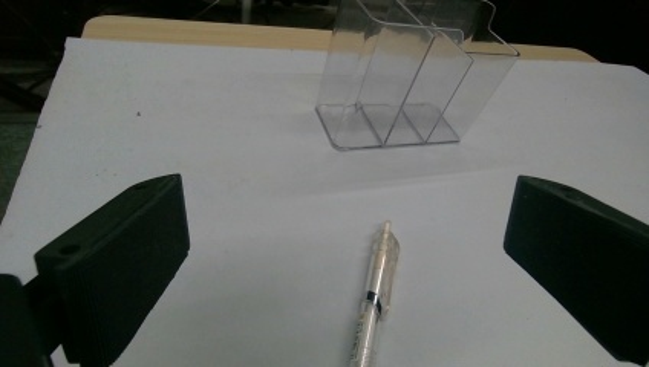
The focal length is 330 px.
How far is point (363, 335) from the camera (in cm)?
17.2
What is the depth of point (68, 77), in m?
0.255
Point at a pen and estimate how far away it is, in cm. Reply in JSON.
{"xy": [375, 305], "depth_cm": 18.0}
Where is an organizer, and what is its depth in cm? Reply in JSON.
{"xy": [420, 61], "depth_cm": 21.7}
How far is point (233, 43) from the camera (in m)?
0.380
